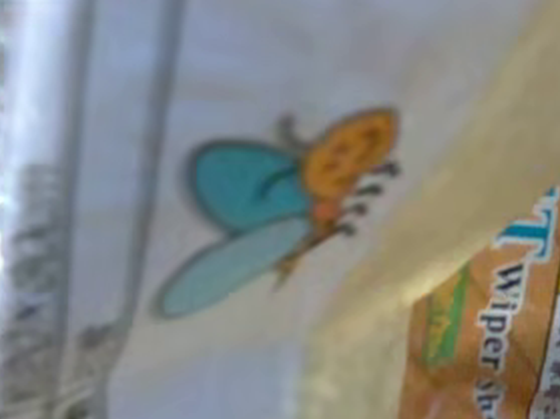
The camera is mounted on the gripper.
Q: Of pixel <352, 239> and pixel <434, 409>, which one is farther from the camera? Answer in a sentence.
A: Seen from the camera, of pixel <434, 409> and pixel <352, 239> the further one is pixel <434, 409>.
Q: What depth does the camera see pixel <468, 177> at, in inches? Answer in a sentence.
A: The z-distance from the camera to pixel <468, 177> is 2.5 inches.
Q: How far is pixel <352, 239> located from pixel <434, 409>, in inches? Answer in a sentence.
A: The distance of pixel <352, 239> from pixel <434, 409> is about 1.4 inches.
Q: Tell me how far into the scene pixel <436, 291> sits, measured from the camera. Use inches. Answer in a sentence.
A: Looking through the camera, pixel <436, 291> is about 3.1 inches away.
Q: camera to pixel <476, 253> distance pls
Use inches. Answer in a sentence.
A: Measured from the camera, pixel <476, 253> is 3.0 inches away.
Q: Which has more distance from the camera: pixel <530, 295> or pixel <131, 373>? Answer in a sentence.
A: In terms of distance to the camera, between pixel <131, 373> and pixel <530, 295> the larger belongs to pixel <530, 295>.
